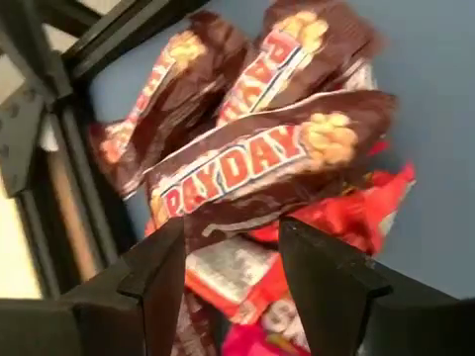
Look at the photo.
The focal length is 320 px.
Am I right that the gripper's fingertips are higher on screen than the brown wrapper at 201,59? No.
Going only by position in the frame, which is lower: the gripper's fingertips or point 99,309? Point 99,309 is lower in the frame.
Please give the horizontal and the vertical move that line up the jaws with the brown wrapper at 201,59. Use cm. Roughly 1 centimetre to the left and 6 centimetres up.
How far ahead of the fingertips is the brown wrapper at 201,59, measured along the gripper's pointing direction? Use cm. 4 centimetres or so.
